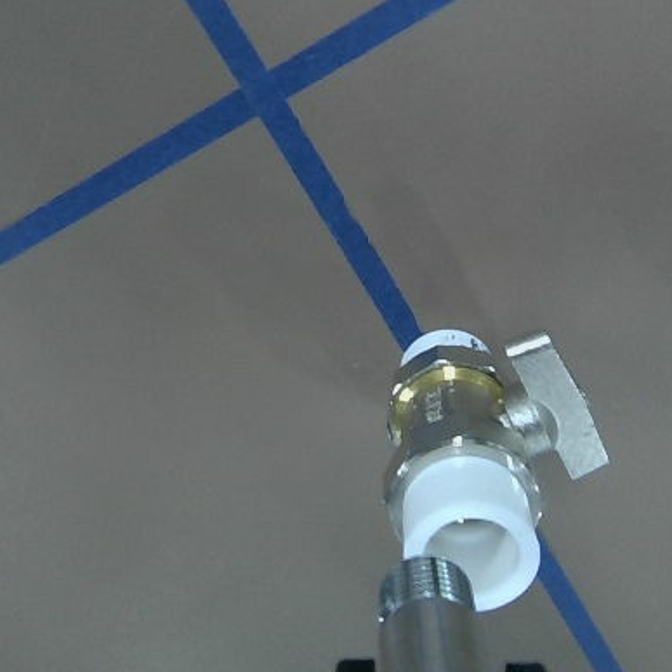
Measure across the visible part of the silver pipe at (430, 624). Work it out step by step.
Physical size ≈ 1.9 cm
Edge pixels: (379, 624), (476, 624)
Apparent size = 476 − 379 = 97 px
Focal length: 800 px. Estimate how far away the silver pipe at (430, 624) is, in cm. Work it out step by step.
Depth = focal length × physical size ÷ apparent size = 800 × 1.9 ÷ 97 = 15.7 cm
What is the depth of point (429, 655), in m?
0.146
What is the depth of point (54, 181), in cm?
25.6
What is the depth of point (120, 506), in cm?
30.4
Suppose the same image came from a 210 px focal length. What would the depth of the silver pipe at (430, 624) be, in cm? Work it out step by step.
Depth = focal length × physical size ÷ apparent size = 210 × 1.9 ÷ 97 = 4.1 cm
